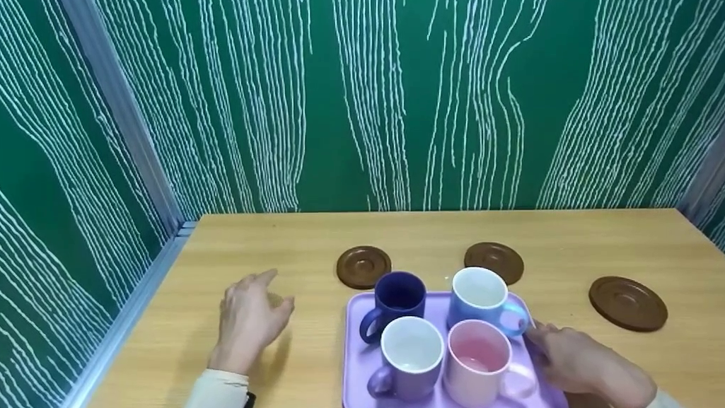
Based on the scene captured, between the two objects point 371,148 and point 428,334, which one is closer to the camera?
point 428,334

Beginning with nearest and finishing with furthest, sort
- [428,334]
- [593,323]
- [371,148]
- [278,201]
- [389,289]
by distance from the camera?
[428,334] < [389,289] < [593,323] < [371,148] < [278,201]

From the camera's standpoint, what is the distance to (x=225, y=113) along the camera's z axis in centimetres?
76.1

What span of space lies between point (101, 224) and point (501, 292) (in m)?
0.727

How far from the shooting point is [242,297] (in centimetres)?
51.4

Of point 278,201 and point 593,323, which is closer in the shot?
point 593,323

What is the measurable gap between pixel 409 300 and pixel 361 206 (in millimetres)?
363

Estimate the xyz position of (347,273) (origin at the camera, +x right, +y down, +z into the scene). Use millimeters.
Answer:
(-29, 136, 732)

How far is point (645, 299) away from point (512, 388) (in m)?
0.315

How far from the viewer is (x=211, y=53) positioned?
686 millimetres

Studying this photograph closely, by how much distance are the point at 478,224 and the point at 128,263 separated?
0.768 meters

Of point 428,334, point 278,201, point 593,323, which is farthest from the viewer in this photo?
point 278,201

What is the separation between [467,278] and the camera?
0.586 metres

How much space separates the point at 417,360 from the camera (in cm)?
47.3

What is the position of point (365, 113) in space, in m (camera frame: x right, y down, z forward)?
(0.006, -0.182, 0.752)

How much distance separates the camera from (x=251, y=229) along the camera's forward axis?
853 mm

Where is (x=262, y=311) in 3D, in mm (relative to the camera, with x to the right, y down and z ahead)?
(-136, 146, 500)

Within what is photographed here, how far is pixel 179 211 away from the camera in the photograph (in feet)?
2.991

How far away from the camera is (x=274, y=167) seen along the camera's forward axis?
83.7 centimetres

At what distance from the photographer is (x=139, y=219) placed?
2.677 ft

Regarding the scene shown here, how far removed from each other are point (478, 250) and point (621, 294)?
0.242 m

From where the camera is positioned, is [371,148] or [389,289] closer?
[389,289]

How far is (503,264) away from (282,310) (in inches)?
17.06
